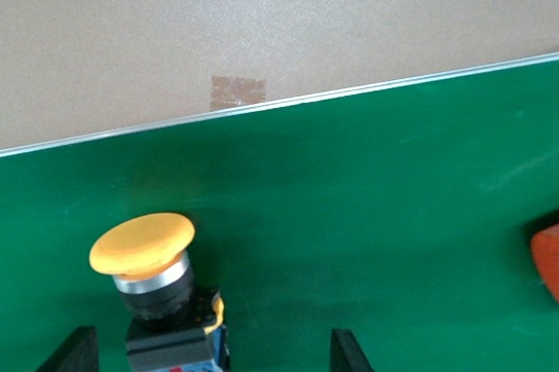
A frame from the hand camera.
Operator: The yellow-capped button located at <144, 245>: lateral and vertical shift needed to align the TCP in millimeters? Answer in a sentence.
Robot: Along its own axes, the gripper should go toward the yellow-capped button located at <144, 245> by 25 mm to the left and 44 mm up.
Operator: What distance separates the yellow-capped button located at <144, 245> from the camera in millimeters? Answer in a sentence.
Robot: The camera is separated from the yellow-capped button located at <144, 245> by 143 mm.
